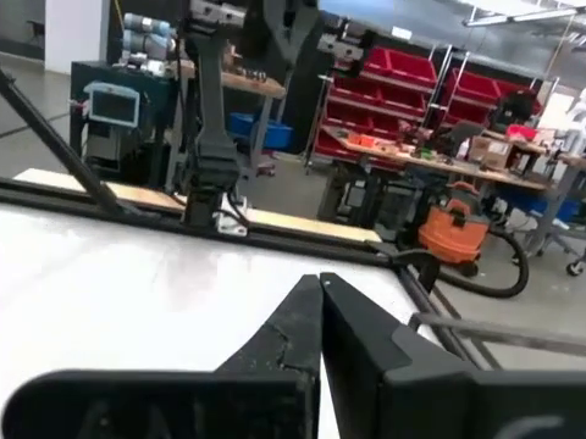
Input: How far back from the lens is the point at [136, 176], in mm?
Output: The camera is 2807 mm from the point at [136, 176].
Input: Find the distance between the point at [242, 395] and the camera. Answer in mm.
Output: 34 mm, roughly.
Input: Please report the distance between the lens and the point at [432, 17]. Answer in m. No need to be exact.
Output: 4.30 m.
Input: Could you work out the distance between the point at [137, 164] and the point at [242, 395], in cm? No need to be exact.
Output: Estimated: 300 cm.
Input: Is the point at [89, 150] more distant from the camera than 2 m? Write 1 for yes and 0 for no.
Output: 1
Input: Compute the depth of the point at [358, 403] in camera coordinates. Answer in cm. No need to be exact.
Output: Close to 7 cm.
